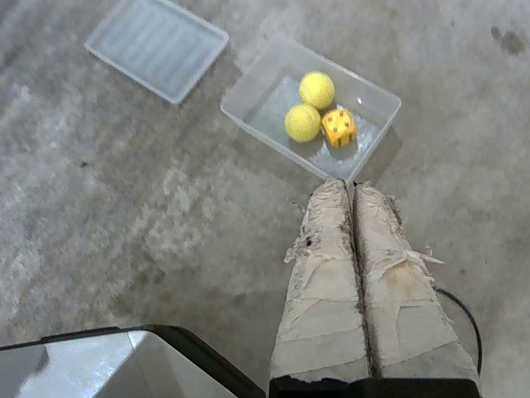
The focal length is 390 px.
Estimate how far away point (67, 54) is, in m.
0.84
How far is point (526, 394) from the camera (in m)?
0.61
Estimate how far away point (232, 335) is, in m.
0.67
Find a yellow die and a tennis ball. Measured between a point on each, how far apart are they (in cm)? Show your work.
Yellow die: at (340, 131), depth ≈ 66.7 cm
Tennis ball: at (316, 84), depth ≈ 68.3 cm
Difference across the image ≈ 9.5 cm
Depth difference = 68.3 - 66.7 = 1.6 cm
Straight-line distance = √(difference across the image² + depth difference²) = √(9.5² + 1.6²) = 9.6 cm
